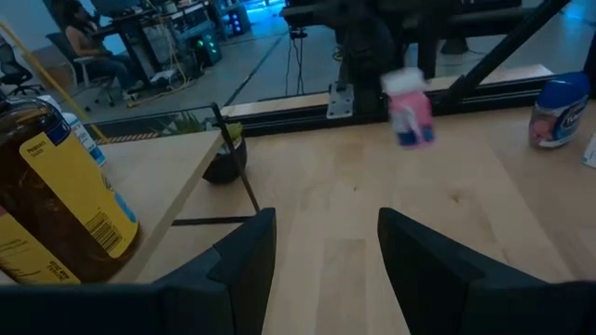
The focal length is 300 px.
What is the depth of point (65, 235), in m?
0.166
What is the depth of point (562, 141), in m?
0.404
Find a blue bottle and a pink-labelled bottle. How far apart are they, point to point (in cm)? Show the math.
Blue bottle: at (562, 101), depth: about 37.4 cm
Pink-labelled bottle: at (404, 84), depth: about 31.3 cm
Difference in the image plane: about 21.9 cm
Depth difference = 37.4 - 31.3 = 6.1 cm
Straight-line distance = sqrt(difference in the image plane^2 + depth difference^2) = sqrt(21.9^2 + 6.1^2) = 22.7 cm
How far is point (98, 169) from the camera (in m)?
0.188
